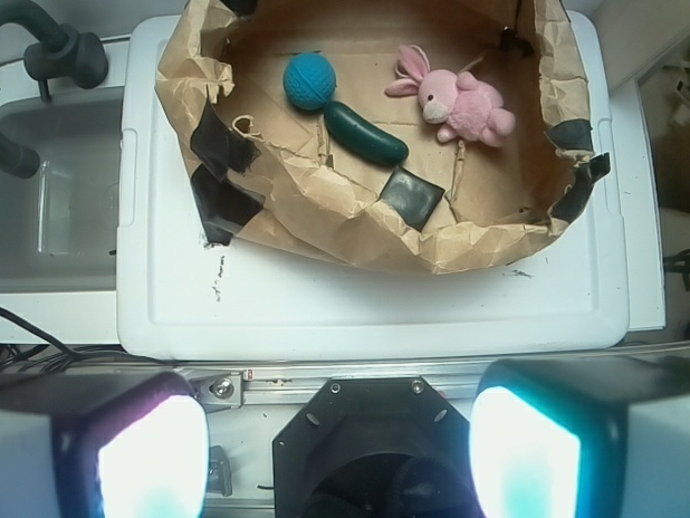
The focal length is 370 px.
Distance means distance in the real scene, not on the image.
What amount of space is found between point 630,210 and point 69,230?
472 mm

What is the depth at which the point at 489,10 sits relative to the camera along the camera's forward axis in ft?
0.82

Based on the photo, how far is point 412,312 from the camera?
290mm

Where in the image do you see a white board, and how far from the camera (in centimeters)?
(356,304), 28.9 centimeters

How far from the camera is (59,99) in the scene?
29.8 centimetres

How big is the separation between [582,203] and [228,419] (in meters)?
0.28

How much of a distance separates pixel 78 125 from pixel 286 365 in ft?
0.90

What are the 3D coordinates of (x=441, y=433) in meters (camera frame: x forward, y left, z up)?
(0.263, -0.070, -0.126)

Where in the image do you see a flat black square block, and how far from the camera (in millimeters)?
(412,195), 278 millimeters

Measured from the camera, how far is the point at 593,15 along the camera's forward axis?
0.31 meters

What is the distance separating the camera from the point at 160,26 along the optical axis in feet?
1.00

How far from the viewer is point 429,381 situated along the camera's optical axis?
0.28 m

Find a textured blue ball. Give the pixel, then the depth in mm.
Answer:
(308, 82), 265 mm

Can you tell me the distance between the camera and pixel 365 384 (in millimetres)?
273

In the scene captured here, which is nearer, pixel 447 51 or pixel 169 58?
pixel 169 58

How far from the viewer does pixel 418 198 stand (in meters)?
0.28

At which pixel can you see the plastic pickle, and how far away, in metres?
(365, 133), 0.279 metres

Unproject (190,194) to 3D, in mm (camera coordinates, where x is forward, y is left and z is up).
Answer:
(294, 126, 53)

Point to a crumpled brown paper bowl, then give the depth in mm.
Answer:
(356, 224), 183 mm

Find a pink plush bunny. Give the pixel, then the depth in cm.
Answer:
(457,104), 27.4 cm

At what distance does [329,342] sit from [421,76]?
0.22 m

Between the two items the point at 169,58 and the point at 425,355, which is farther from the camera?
the point at 425,355
